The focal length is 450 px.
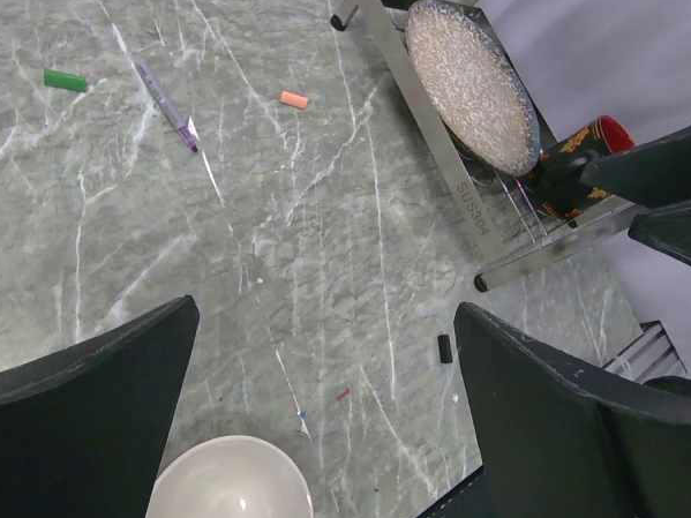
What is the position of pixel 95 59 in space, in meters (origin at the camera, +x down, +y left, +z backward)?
(-0.182, 0.229, -0.406)

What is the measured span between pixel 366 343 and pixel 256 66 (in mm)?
325

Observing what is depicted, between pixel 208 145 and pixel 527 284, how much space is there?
0.44 metres

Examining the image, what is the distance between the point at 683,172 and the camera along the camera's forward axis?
27.7cm

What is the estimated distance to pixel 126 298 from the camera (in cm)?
35.3

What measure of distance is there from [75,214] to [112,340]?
0.30 meters

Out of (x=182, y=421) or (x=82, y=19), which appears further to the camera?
(x=82, y=19)

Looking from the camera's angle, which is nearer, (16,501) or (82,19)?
(16,501)

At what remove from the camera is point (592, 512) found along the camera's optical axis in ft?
0.24

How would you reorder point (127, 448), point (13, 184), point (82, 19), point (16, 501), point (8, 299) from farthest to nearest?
point (82, 19), point (13, 184), point (8, 299), point (127, 448), point (16, 501)

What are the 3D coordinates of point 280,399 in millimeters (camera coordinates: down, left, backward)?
(121, 56, -389)

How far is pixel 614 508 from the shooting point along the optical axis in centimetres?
6.8

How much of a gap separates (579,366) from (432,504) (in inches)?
15.55

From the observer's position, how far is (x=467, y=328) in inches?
5.55

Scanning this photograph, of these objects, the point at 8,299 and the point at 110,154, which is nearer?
the point at 8,299

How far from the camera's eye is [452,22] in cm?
65.2

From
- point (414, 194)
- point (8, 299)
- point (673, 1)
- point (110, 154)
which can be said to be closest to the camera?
point (8, 299)

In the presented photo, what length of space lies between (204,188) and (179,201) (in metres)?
0.03

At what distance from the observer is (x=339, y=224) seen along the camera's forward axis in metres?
0.48

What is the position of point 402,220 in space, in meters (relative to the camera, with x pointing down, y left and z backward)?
(-0.045, -0.066, -0.531)

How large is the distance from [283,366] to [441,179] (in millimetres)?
330

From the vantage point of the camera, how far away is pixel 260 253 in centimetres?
42.5

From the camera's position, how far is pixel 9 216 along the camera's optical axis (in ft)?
1.08
